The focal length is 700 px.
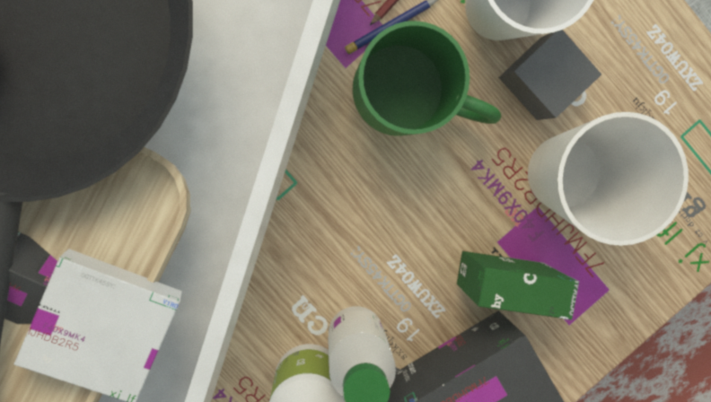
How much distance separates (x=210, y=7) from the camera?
0.55 m

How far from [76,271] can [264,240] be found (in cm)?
16.2

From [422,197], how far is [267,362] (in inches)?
7.45

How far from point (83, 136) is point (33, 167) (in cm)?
3.9

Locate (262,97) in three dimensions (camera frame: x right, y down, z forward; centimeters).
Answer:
(-7.5, -8.3, 56.1)

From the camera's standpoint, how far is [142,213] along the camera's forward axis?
1.635ft

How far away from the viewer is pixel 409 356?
0.59 meters

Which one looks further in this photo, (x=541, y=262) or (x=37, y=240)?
(x=541, y=262)

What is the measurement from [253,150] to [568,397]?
341 mm

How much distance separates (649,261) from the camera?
0.59m

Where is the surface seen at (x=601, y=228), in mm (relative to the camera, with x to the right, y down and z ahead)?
(179, 20, 506)

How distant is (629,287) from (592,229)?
0.409 feet

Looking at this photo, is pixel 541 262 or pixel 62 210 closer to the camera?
pixel 62 210

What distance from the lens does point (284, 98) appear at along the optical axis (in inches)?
17.57

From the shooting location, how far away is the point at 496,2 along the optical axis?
22.17 inches

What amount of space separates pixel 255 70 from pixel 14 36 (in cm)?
17.3

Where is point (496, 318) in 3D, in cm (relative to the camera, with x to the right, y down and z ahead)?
(11.6, 9.7, 57.1)

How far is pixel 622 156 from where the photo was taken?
538mm

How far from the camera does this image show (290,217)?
57.3 centimetres

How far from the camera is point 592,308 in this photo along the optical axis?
591 mm
